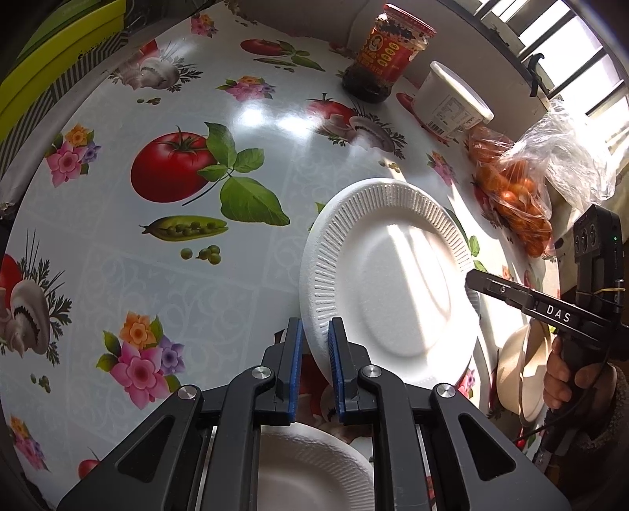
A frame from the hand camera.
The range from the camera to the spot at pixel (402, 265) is 174 mm.
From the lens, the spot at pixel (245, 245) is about 147 mm away.
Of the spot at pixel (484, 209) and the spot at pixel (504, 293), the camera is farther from the spot at pixel (484, 209).
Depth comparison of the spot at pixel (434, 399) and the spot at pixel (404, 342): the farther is the spot at pixel (404, 342).
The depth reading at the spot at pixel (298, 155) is 182 mm.
